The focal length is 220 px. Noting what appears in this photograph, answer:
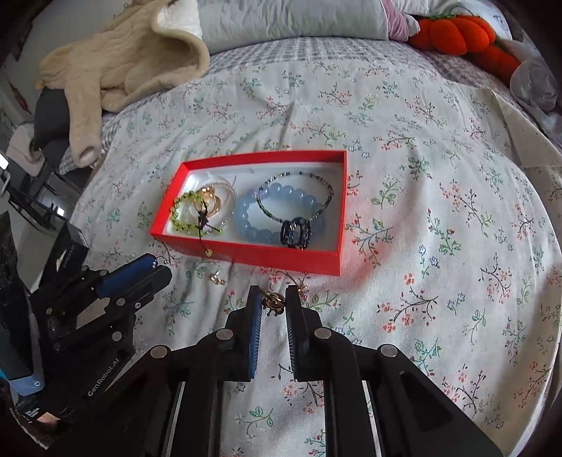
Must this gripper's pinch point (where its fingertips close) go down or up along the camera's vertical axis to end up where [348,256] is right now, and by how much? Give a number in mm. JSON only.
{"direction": "up", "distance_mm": 20}

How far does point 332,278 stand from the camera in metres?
0.183

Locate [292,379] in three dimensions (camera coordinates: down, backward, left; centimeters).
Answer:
(11.7, -15.0, -1.4)

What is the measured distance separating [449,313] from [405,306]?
0.048 meters

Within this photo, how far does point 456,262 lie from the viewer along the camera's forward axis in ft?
0.503

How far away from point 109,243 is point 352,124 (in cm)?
41.7

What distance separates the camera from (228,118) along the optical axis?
0.363 metres

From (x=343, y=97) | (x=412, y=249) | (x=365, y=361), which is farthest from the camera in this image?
(x=343, y=97)

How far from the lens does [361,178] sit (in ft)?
0.711

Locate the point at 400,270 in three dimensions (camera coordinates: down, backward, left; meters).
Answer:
(0.029, -0.165, -0.110)

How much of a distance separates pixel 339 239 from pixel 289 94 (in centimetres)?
32.4

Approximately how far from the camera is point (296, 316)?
0.292 ft

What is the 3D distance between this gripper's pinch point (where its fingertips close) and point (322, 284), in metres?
0.066

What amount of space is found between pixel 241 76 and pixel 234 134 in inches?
6.33

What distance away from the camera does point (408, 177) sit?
202mm

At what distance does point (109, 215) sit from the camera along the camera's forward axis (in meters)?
0.305

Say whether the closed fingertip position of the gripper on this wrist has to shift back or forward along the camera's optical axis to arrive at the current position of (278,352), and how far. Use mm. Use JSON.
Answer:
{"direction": "forward", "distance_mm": 35}

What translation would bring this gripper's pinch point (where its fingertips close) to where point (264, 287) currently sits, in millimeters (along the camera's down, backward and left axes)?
(9, -65, 11)

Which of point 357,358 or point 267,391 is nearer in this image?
point 357,358

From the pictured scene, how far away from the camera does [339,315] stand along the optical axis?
16.6 cm

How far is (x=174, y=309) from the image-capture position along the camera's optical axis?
212 millimetres

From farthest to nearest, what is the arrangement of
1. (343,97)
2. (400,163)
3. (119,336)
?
(343,97) > (400,163) > (119,336)

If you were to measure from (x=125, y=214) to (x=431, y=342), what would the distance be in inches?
17.09

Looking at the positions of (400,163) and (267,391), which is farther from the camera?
(400,163)

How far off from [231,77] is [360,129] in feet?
0.971

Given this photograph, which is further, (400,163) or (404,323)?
(400,163)

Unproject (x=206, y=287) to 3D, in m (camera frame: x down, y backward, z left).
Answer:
(0.052, -0.215, 0.072)
